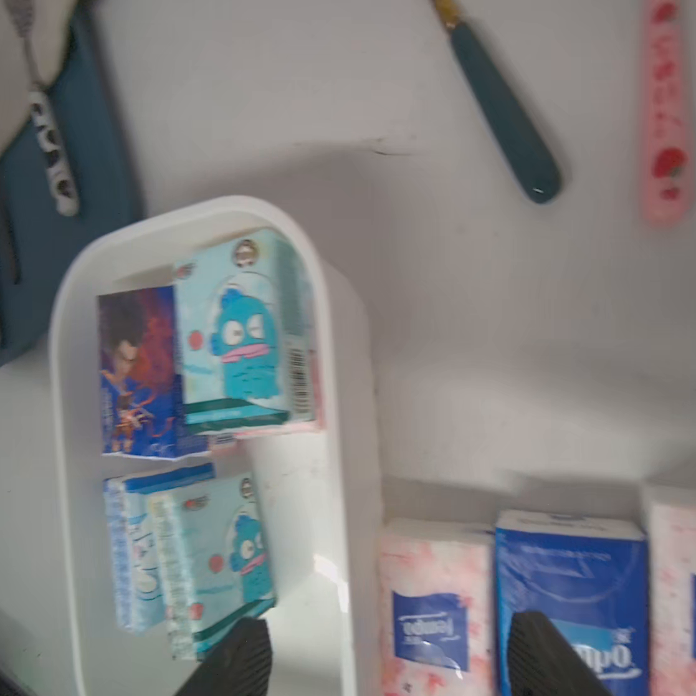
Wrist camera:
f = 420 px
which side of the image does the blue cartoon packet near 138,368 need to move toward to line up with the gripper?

right

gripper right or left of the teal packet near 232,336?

right

